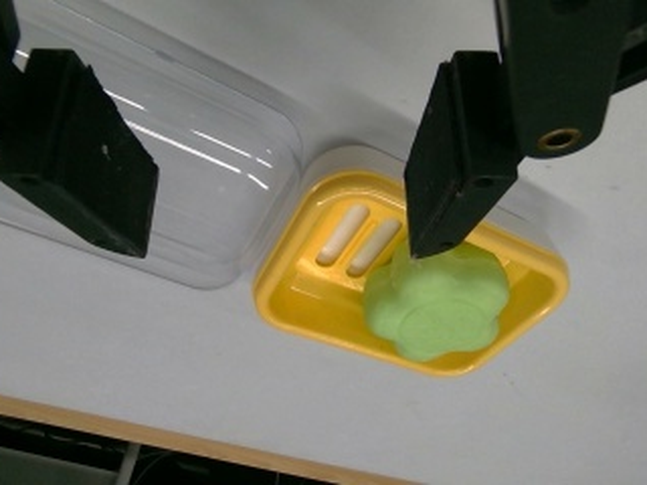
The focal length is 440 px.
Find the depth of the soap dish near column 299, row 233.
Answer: 17.3 cm or so.
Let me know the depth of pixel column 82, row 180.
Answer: About 7.5 cm from the camera.
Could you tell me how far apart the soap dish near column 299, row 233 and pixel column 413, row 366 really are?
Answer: That's roughly 10.8 cm.
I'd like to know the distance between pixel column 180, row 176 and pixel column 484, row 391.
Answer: Roughly 25.6 cm.
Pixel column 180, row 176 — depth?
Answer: About 19.6 cm.
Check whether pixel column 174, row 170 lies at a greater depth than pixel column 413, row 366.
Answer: No
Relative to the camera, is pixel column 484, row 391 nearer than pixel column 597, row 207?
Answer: No
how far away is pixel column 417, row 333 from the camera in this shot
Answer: The depth is 19.9 cm.
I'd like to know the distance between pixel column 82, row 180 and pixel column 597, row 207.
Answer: Straight line: 22.1 cm.
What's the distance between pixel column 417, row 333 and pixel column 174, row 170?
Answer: 13.1 cm or so.
